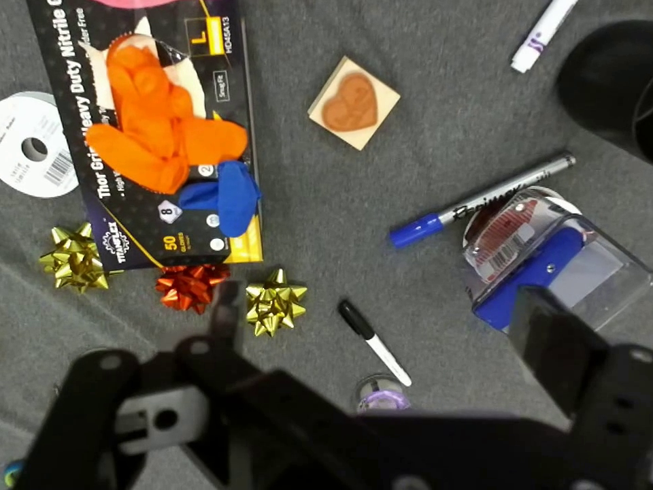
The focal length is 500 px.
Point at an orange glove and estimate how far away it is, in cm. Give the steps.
Pixel: (155, 129)
Edge pixels: (115, 171), (185, 89)
Span in pixels = sqrt((185 - 115)^2 + (171 - 89)^2) = 108 px
Actual span: about 7.6 cm
Distance = focal length * actual span / span in pixels = 500 * 7.6 / 108 = 35.2 cm
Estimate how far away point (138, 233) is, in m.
0.378
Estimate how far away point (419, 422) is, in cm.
9.4
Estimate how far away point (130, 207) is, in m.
0.369
